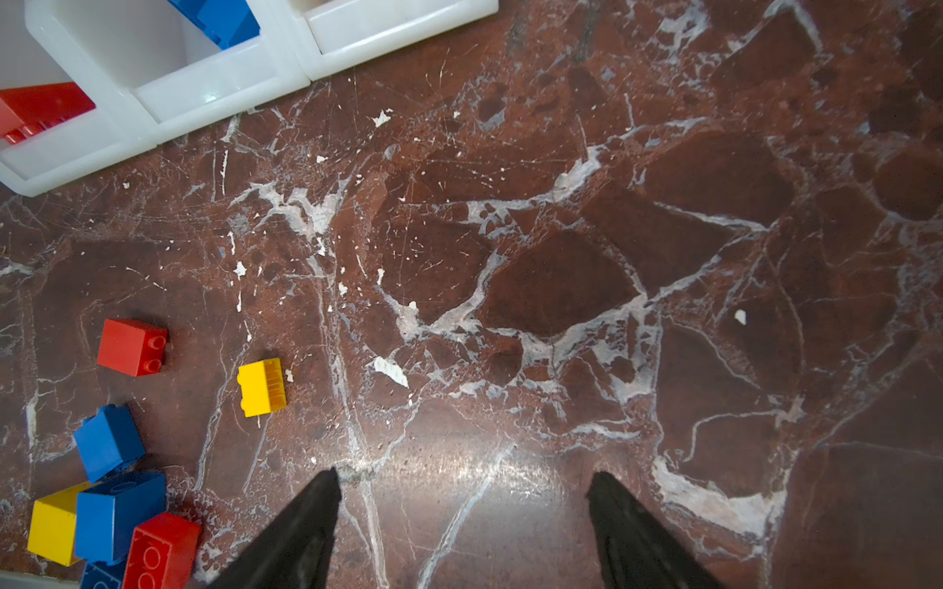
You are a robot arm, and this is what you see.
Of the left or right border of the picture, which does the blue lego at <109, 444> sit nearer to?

left

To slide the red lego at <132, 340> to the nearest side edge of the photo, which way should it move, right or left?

left

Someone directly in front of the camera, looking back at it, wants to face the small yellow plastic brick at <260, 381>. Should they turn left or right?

right

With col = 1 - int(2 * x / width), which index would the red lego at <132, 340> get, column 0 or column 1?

column 1

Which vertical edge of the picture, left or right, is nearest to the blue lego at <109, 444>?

left

